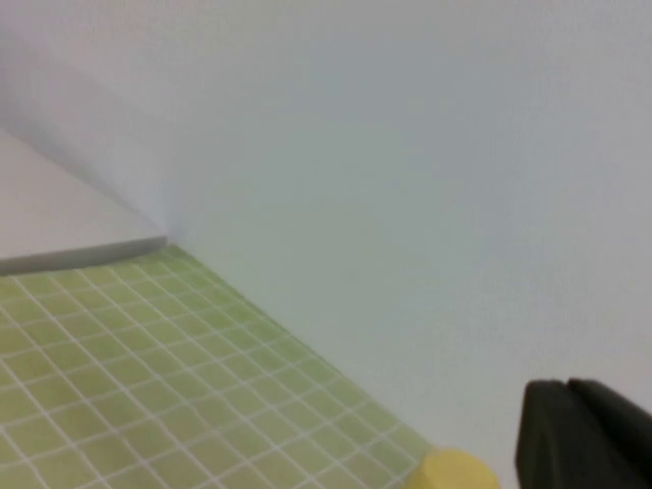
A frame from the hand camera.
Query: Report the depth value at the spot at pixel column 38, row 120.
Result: Roughly 1175 mm.
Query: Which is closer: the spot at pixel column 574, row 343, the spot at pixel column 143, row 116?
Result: The nearer one is the spot at pixel column 574, row 343.
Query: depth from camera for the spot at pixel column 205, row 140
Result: The spot at pixel column 205, row 140 sits about 880 mm away.
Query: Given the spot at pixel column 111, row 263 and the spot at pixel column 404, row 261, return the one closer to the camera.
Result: The spot at pixel column 404, row 261 sits closer.
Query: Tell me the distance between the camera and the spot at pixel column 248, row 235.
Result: 864 mm from the camera.
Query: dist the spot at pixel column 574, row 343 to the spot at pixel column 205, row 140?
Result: My estimate is 557 mm.
